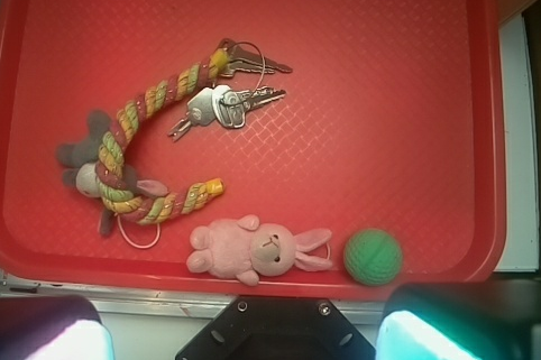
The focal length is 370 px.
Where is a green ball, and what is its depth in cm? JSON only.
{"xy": [372, 255], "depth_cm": 26.1}
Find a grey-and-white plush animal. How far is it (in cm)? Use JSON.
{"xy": [78, 151], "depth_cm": 26.6}
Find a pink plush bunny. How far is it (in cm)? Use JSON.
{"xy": [253, 246], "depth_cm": 26.6}
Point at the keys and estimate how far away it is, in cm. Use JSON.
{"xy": [225, 105], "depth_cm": 29.4}
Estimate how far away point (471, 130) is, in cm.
29.4
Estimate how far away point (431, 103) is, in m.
0.30
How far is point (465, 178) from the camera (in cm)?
29.0
